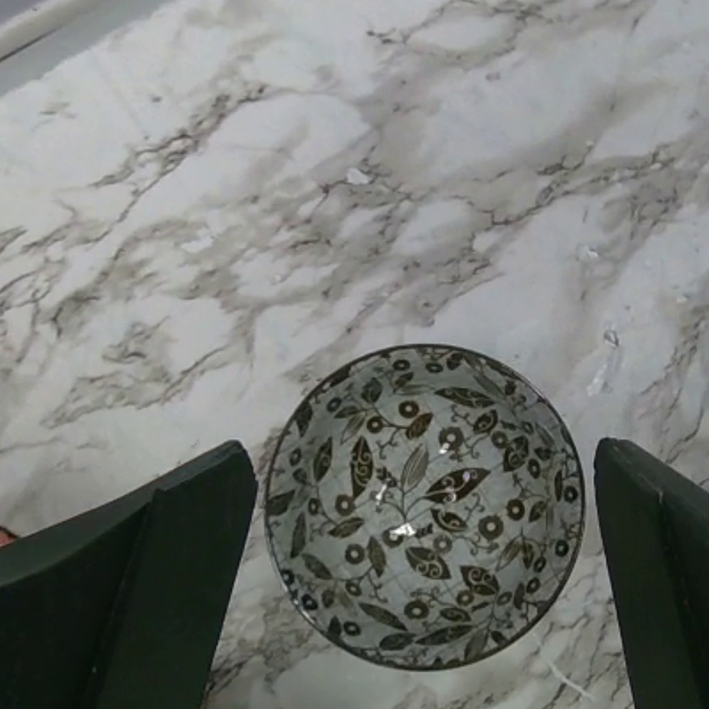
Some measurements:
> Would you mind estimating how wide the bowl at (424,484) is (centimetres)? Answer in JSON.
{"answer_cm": 12}
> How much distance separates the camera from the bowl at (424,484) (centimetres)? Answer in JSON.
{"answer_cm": 30}
